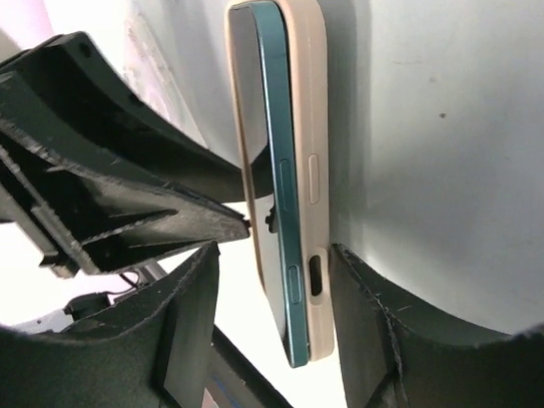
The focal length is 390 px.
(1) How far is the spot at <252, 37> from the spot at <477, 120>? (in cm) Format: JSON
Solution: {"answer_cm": 7.1}
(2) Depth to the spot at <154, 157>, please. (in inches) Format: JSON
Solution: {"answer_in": 7.9}
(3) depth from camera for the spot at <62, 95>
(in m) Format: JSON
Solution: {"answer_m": 0.181}
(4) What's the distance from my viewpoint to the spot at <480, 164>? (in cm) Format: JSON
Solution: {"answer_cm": 10.2}
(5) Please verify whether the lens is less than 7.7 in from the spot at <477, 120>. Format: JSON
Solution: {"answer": true}
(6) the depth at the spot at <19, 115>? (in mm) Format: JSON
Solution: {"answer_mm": 149}
